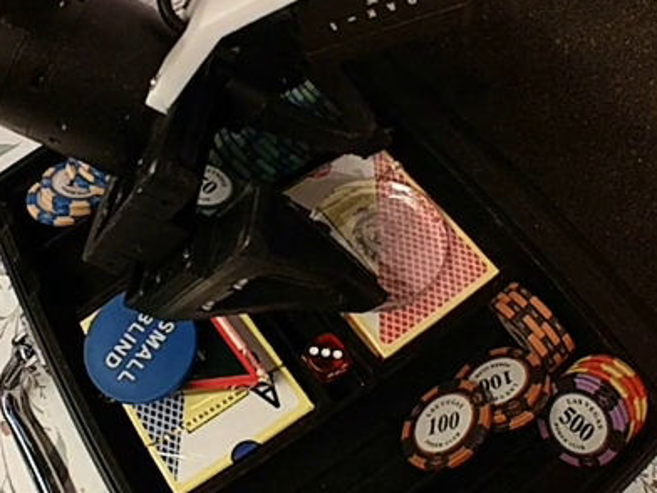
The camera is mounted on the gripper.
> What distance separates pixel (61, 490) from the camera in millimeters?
217
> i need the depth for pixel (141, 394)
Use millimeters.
204
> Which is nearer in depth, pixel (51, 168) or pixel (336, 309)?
pixel (336, 309)
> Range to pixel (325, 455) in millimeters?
219
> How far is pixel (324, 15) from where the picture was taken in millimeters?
129
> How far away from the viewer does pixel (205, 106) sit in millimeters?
156
